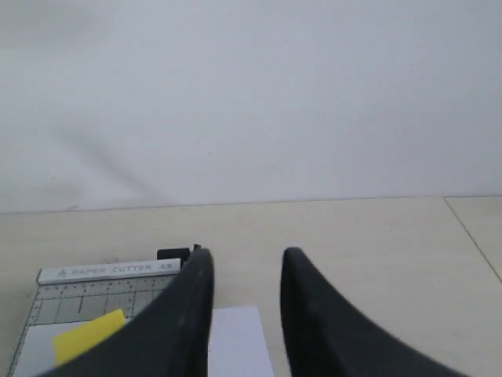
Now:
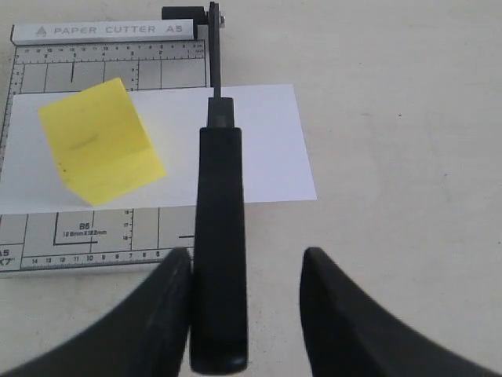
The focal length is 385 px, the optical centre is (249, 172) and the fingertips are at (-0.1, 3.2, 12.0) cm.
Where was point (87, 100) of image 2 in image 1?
[92, 328]
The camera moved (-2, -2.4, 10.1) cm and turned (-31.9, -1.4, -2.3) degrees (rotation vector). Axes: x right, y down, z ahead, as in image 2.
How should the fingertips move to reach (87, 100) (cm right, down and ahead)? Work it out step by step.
Same point in image 1: (92, 328)
Lens distortion: small
With the camera's turn undone = (92, 328) rotated by (31.9, 1.4, 2.3) degrees = (110, 99)
Shift in x = 110 - 87 = 23 px
Pixels from centre = 110 - 249 = -139 px
Depth = (focal length * move right - pixels from centre * move ahead) / shift = (385 * (-2) - (-139) * 10.1) / 23 = (-770 - (-1403.9)) / 23 = 633.9 / 23 = 27.6 cm
Right of the camera = (x - centre x) * depth / focal length = (87 - 249) * 27.6 / 385 = -11.6 cm
Down from the camera = (y - centre y) * depth / focal length = (100 - 172) * 27.6 / 385 = -5.2 cm
Offset = (right, down, depth) - fingertips = (-11.6, -5.2, 27.6) - (-0.1, 3.2, 12.0) = (-11.5, -8.4, 15.6) cm
Between the fingers? no
